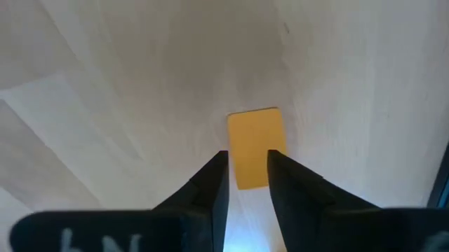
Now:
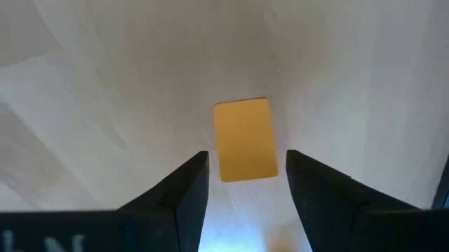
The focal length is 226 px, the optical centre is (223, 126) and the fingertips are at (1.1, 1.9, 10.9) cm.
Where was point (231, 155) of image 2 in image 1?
[247, 164]
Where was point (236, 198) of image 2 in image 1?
[247, 204]
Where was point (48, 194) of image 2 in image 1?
[53, 202]
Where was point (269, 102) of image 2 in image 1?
[280, 112]
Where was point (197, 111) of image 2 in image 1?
[210, 122]
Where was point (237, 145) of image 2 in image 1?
[252, 155]
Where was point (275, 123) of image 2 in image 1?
[285, 131]
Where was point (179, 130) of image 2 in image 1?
[193, 141]
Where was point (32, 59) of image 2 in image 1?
[50, 76]
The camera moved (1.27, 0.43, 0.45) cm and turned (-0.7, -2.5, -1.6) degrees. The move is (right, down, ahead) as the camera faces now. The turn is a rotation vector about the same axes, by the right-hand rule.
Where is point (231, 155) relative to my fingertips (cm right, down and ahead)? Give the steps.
Same point in image 1: (247, 164)
Lens distortion: small
Without the rotation = (247, 164) rotated by (0.7, 2.5, 1.6) degrees = (256, 162)
Parallax in x = 256 - 231 = 25 px
Pixels from centre = 256 - 223 = 33 px
Depth = (focal length * move right - pixels from centre * move ahead) / parallax = (226 * 1.27 - 33 * 0.45) / 25 = (287.02 - 14.85) / 25 = 272.17 / 25 = 10.9 cm
Right of the camera = (x - centre x) * depth / focal length = (231 - 223) * 10.9 / 226 = 0.4 cm
Down from the camera = (y - centre y) * depth / focal length = (155 - 126) * 10.9 / 226 = 1.4 cm
Offset = (right, down, depth) - fingertips = (0.4, 1.4, 10.9) - (1.1, 1.9, 10.9) = (-0.7, -0.5, 0.0) cm
Would the fingertips close on that exact spot? yes
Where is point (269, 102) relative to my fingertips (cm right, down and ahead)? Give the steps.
Same point in image 1: (280, 112)
Lens distortion: small
Without the rotation = (280, 112) rotated by (0.7, 2.5, 1.6) degrees = (291, 111)
Parallax in x = 291 - 269 = 22 px
Pixels from centre = 291 - 223 = 68 px
Depth = (focal length * move right - pixels from centre * move ahead) / parallax = (226 * 1.27 - 68 * 0.45) / 22 = (287.02 - 30.6) / 22 = 256.42 / 22 = 11.7 cm
Right of the camera = (x - centre x) * depth / focal length = (269 - 223) * 11.7 / 226 = 2.4 cm
Down from the camera = (y - centre y) * depth / focal length = (102 - 126) * 11.7 / 226 = -1.2 cm
Offset = (right, down, depth) - fingertips = (2.4, -1.2, 11.7) - (1.1, 1.9, 10.9) = (1.3, -3.1, 0.8) cm
Would the fingertips close on that exact spot? no
